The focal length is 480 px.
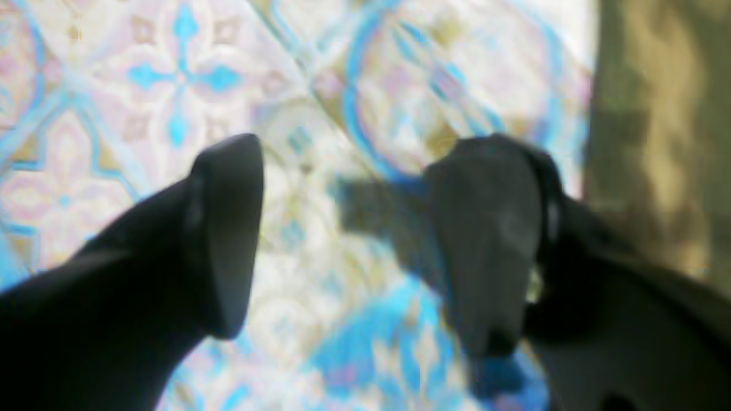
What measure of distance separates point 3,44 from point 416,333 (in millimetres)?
217

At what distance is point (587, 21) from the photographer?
6.34 inches

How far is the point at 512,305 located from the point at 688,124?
0.404 ft

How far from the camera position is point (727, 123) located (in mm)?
156

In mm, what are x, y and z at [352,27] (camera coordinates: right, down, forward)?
(-5, -67, 178)

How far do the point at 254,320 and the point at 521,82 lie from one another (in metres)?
0.137

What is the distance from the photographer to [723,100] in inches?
6.13

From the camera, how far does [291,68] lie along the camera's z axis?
185 millimetres

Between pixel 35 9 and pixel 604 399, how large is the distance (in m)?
0.251

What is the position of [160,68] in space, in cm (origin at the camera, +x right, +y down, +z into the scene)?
(-8.3, -5.6, 19.6)

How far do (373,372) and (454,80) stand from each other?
115 mm

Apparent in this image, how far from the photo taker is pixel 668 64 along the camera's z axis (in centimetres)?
15.8

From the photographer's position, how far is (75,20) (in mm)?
203

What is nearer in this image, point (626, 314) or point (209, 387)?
point (626, 314)

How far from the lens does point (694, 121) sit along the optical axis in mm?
158

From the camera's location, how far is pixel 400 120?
178mm

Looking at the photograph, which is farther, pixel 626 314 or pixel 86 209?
pixel 86 209

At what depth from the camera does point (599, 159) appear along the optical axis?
16.4 cm

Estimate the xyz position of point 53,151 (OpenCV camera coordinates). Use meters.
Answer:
(-0.136, -0.024, 0.211)

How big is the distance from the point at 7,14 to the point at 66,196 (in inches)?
3.32

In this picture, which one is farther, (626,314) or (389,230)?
(389,230)
